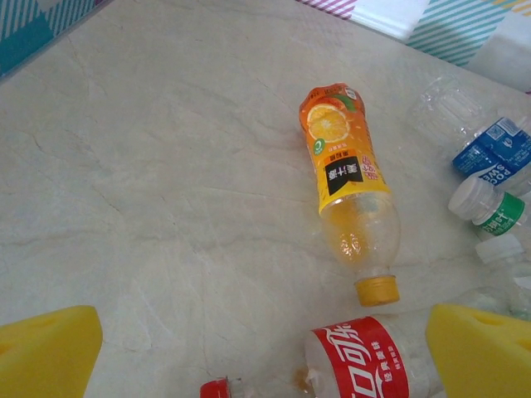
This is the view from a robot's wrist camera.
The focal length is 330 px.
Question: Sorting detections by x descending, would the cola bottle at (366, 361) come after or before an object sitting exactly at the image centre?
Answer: before

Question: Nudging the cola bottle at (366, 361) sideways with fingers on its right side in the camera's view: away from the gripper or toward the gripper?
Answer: toward the gripper

